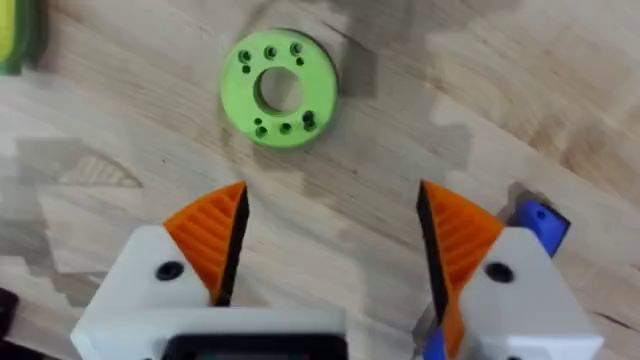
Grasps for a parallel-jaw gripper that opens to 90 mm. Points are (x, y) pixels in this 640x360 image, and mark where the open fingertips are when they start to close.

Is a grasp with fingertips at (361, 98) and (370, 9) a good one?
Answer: No

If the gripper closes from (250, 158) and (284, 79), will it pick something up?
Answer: Yes

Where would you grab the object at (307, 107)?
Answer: [[221, 43], [279, 86]]

